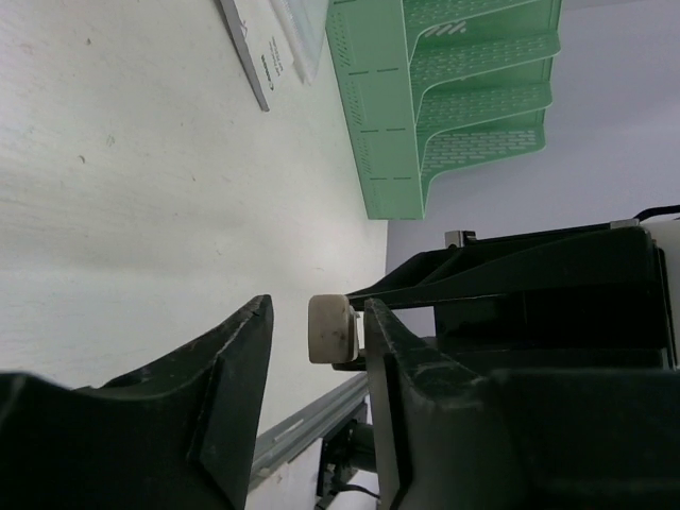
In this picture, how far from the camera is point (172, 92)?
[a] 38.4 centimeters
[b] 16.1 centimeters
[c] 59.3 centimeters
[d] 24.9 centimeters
[d]
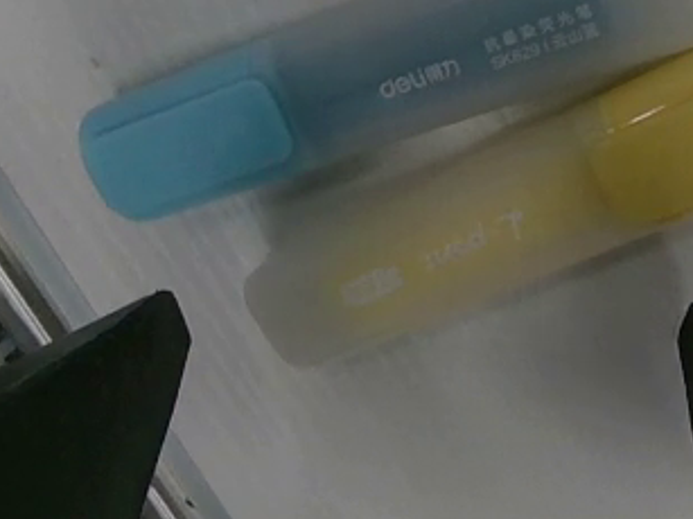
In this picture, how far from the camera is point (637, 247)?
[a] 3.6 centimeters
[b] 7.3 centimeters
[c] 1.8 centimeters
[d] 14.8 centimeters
[d]
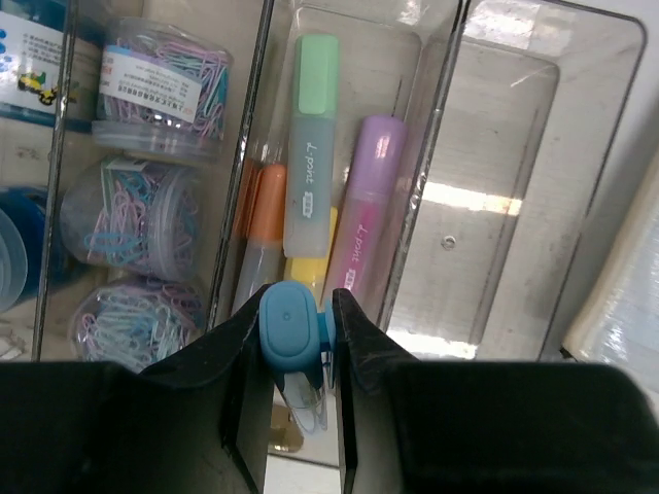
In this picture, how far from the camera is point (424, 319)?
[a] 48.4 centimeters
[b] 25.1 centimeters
[b]
